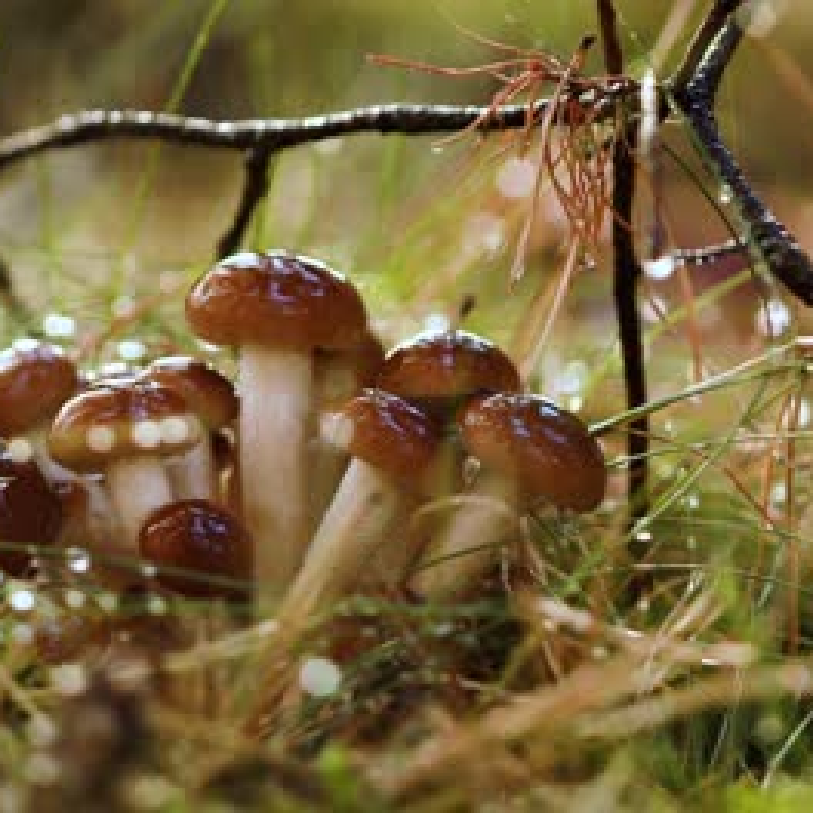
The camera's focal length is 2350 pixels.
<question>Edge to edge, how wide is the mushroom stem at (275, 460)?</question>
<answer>approx. 11 millimeters</answer>
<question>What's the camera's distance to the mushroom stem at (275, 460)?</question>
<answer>approx. 390 millimeters</answer>
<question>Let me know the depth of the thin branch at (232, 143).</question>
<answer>approx. 442 millimeters</answer>
